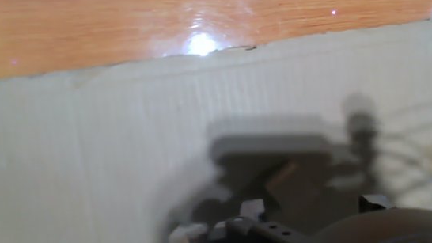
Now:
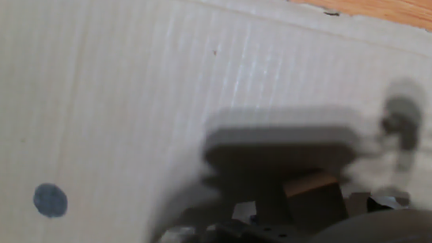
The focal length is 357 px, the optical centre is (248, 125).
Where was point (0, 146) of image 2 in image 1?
[50, 236]
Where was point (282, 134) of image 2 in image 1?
[250, 146]
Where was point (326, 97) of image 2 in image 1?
[271, 107]
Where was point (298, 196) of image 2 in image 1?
[277, 186]
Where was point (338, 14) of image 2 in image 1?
[255, 47]
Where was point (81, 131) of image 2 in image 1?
[105, 202]
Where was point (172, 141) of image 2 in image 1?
[174, 182]
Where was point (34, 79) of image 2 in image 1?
[57, 178]
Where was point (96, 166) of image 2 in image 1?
[126, 222]
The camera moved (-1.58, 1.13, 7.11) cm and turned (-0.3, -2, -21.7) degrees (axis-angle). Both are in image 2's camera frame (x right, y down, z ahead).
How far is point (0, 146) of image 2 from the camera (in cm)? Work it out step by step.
Match in image 1: (50, 236)
Lens distortion: small
Without the rotation = (50, 236) rotated by (0.3, 2, 21.7) degrees = (40, 155)
Shift in x = 40 − 0 = 40 px
Pixels from centre = 40 − 248 = -208 px
Depth = (focal length × move right − pixels from centre × move ahead) / shift = (357 × (-1.58) − (-208) × 7.11) / 40 = (-564.06 − (-1478.88)) / 40 = 914.82 / 40 = 22.9 cm
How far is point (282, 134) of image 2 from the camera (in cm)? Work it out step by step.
Match in image 1: (250, 146)
Lens distortion: small
Without the rotation = (250, 146) rotated by (0.3, 2, 21.7) degrees = (255, 146)
Shift in x = 255 − 282 = -27 px
Pixels from centre = 255 − 248 = 7 px
Depth = (focal length × move right − pixels from centre × move ahead) / shift = (357 × (-1.58) − 7 × 7.11) / (-27) = (-564.06 − 49.77) / (-27) = -613.83 / (-27) = 22.7 cm
